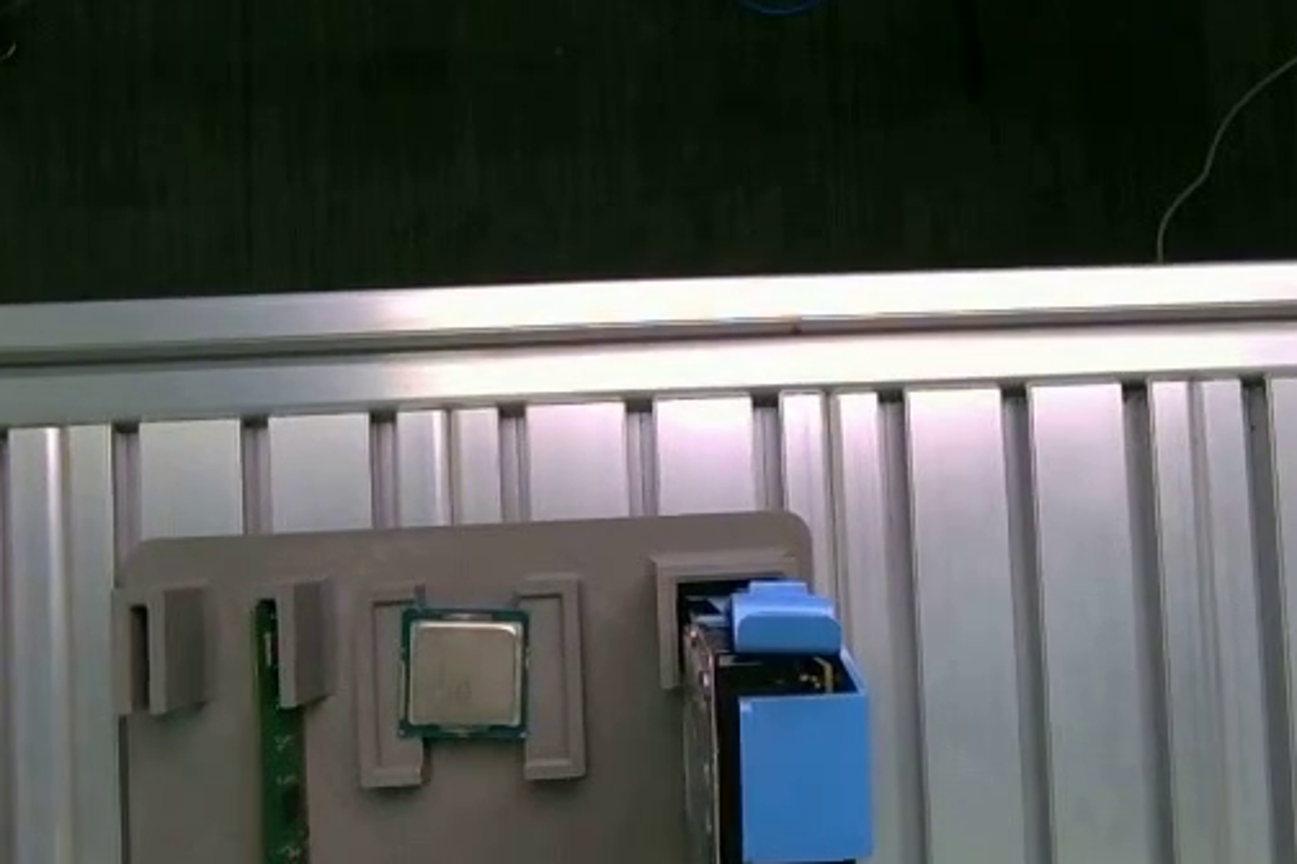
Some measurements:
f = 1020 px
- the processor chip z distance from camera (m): 0.292
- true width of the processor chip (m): 0.034
